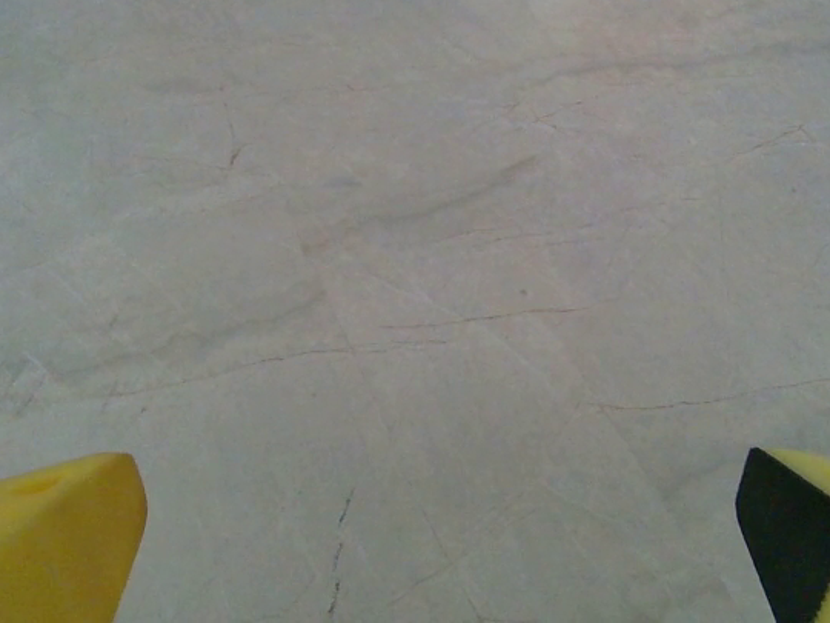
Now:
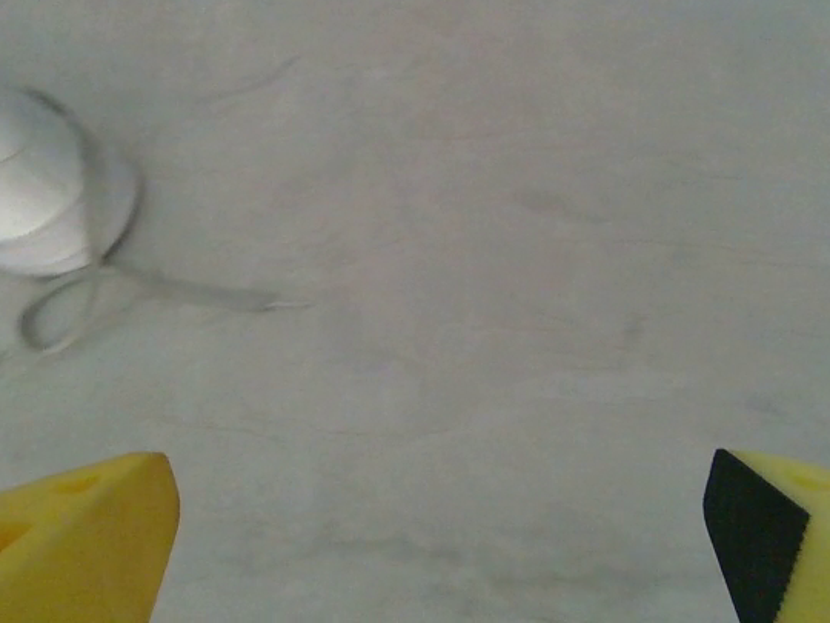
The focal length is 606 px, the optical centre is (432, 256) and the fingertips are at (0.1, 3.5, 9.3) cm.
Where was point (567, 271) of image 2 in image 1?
[184, 126]
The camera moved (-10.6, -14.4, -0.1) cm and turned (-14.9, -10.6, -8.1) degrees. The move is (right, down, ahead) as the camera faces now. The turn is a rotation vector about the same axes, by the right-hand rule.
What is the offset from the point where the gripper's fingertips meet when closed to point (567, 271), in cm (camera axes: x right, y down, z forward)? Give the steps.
Same point in image 1: (184, 126)
Lens distortion: small
Without the rotation = (184, 126) rotated by (14.9, 10.6, 8.1) degrees = (322, -69)
Shift in y = -69 − 271 = -340 px
Pixels from centre = -69 − 256 = -325 px
Depth = (focal length × move down − pixels from centre × move ahead) ÷ shift = (606 × (-14.4) − (-325) × (-0.1)) ÷ (-340) = (-8726.4 − 32.5) ÷ (-340) = -8758.9 ÷ (-340) = 25.8 cm
Right of the camera = (x − centre x) × depth ÷ focal length = (567 − 432) × 25.8 ÷ 606 = 5.7 cm
Down from the camera = (y − centre y) × depth ÷ focal length = (271 − 256) × 25.8 ÷ 606 = 0.6 cm
From the fingertips = (right, down, depth) − fingertips = (5.7, 0.6, 25.8) − (0.1, 3.5, 9.3) = (5.6, -2.9, 16.5) cm
Is that point where the fingertips would close? no
